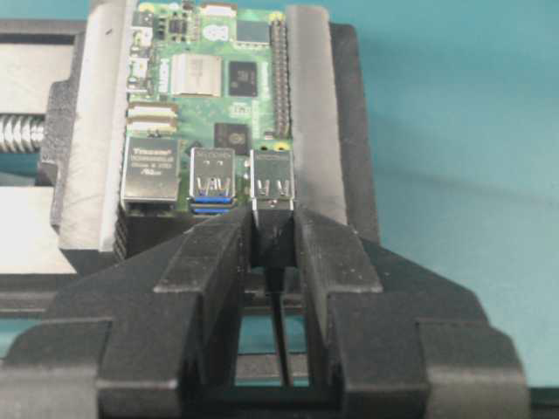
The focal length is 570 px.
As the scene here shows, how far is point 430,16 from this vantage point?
285mm

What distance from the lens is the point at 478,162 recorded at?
25.8cm

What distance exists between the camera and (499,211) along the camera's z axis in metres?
0.250

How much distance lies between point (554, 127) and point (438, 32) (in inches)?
2.84

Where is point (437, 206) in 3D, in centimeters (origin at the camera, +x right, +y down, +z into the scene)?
(7.0, -0.5, 24.6)

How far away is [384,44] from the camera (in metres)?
0.274

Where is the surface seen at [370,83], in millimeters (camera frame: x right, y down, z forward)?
(44, -63, 265)

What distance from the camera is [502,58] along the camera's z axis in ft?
0.926

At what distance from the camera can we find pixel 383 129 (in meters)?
0.256

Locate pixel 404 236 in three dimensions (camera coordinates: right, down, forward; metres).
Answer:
(0.054, 0.008, 0.238)

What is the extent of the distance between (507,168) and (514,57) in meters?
0.064

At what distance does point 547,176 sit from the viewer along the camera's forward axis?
261 millimetres

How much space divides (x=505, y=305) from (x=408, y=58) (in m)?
0.124

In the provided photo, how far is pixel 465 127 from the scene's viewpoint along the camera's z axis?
0.865ft

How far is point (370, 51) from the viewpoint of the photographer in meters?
0.272

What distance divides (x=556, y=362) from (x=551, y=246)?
5.1cm

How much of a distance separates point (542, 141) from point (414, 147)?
0.065 m

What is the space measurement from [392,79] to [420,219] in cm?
7.1
